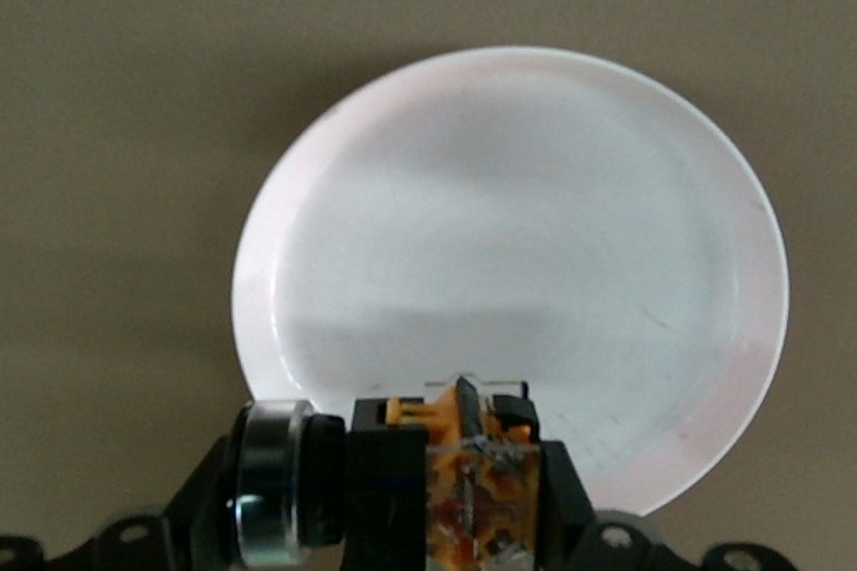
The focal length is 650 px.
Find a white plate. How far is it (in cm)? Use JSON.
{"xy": [504, 213], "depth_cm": 22.4}
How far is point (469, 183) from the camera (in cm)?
22.0
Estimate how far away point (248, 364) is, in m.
0.23
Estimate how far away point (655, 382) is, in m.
0.24
